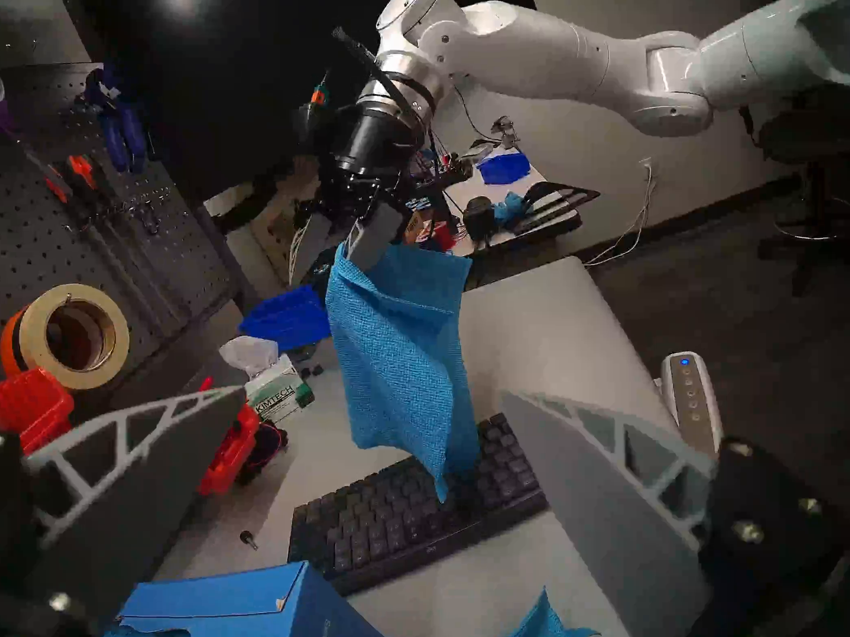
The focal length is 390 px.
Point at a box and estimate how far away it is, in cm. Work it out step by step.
Location: (278, 392)
Edges: (262, 372), (291, 412)
Size in pixels = sqrt((291 - 262)^2 + (412 - 372)^2) = 49 px
Physical size ≈ 8.9 cm
Depth = focal length * physical size / size in pixels = 390 * 8.9 / 49 = 70.8 cm
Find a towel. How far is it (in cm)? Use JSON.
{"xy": [393, 313], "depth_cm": 31.4}
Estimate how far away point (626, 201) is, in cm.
219.9
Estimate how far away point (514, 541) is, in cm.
31.9
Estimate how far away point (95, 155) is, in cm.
59.8
